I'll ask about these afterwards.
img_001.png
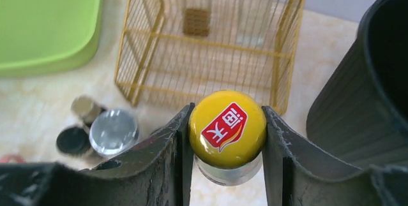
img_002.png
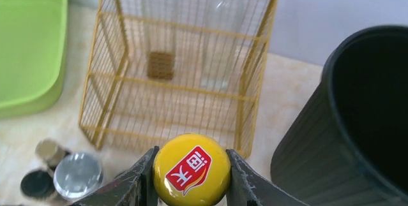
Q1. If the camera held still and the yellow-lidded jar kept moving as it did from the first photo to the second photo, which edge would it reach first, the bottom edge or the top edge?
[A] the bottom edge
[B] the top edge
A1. [A] the bottom edge

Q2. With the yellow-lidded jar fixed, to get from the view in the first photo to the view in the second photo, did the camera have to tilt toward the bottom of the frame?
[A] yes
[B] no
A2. [B] no

